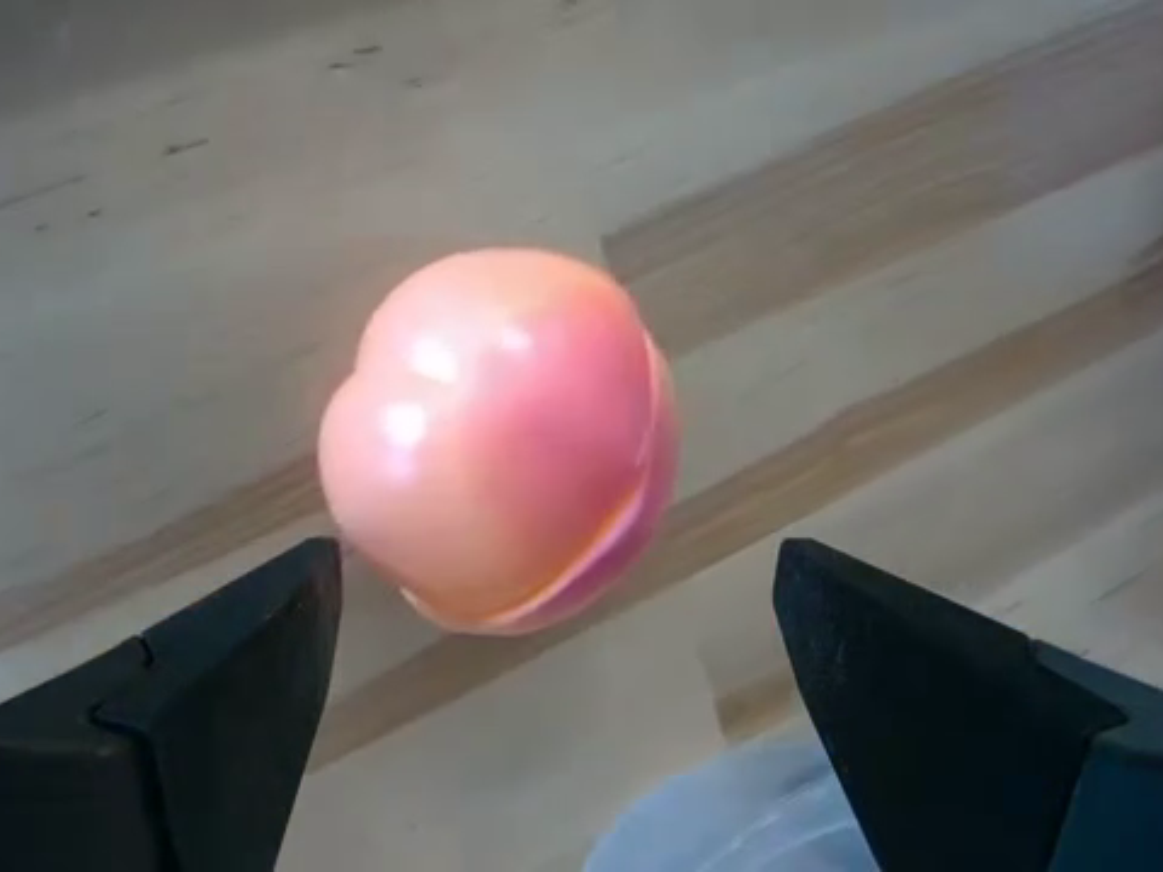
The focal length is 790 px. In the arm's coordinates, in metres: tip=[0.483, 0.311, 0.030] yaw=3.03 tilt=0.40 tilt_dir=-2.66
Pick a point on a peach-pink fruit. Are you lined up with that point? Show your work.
Peach-pink fruit: at (500, 437)
Spot straight below the gripper: (497, 525)
Error right in the picture ≈ -0.013 m
Error up in the picture ≈ 0.021 m
Picture right, in the arm's axes = (cos(yaw), sin(yaw)) = (cos(3.03), sin(3.03)) = (-0.994, 0.111)
Picture up, in the arm's axes = (-sin(yaw), cos(yaw)) = (-0.111, -0.994)
Move = error right × picture right + error up × picture up = -0.013 × (-0.994, 0.111) + 0.021 × (-0.111, -0.994) = (0.011, -0.022) m
New position = tip + move = (0.483, 0.311) + (0.011, -0.022) = (0.494, 0.289) m
Length of the move = √(0.011² + (-0.022)²) = 0.025 m
Lined up (within 0.02 m)? 0.025 ≥ 0.02, so no
